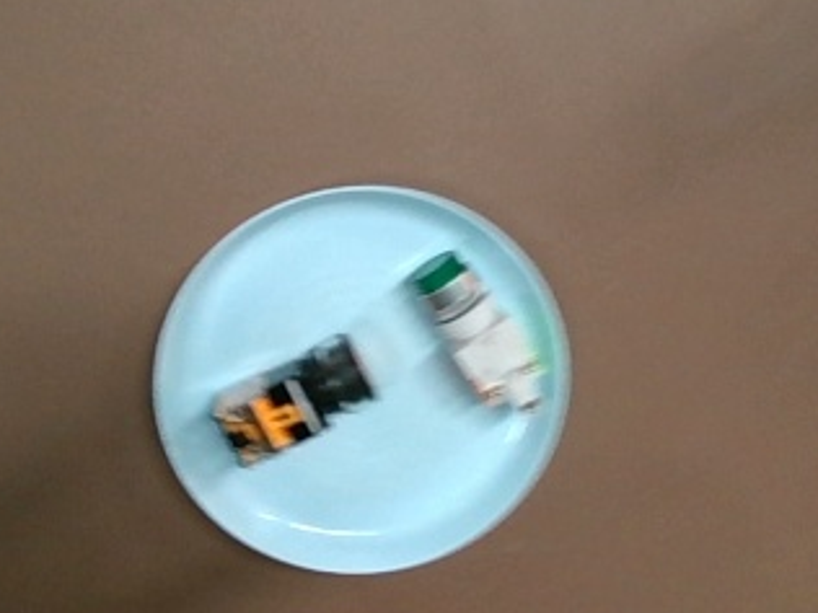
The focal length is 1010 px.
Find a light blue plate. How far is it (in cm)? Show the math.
Pixel: (418, 469)
Edge pixels: (154, 380), (568, 380)
Size in pixels = 568 − 154 = 414 px
Actual size ≈ 18.8 cm
Depth = focal length × actual size / size in pixels = 1010 × 18.8 / 414 = 45.9 cm
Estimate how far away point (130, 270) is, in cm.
43.8
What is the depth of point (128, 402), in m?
0.454
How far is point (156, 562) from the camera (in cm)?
47.9
